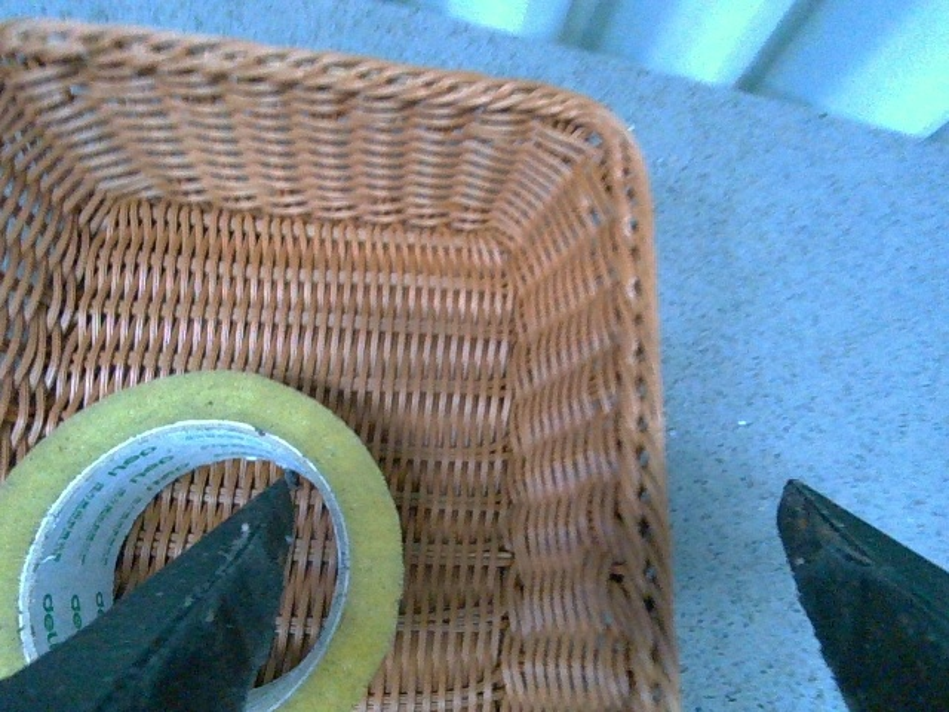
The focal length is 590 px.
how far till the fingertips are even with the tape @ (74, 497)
3.9 centimeters.

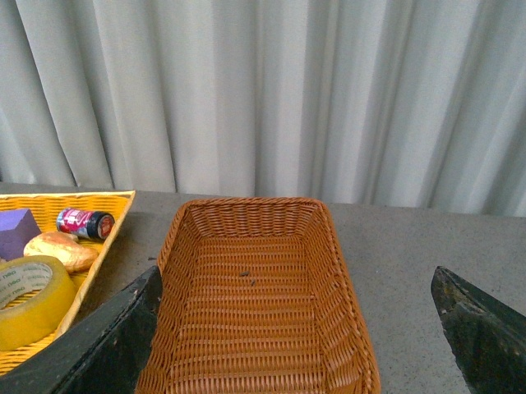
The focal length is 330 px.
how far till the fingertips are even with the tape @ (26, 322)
17.0 centimeters.

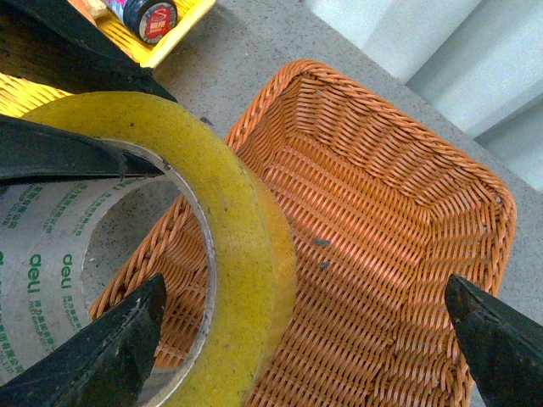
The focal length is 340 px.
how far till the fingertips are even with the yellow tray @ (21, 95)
21.1 centimeters.

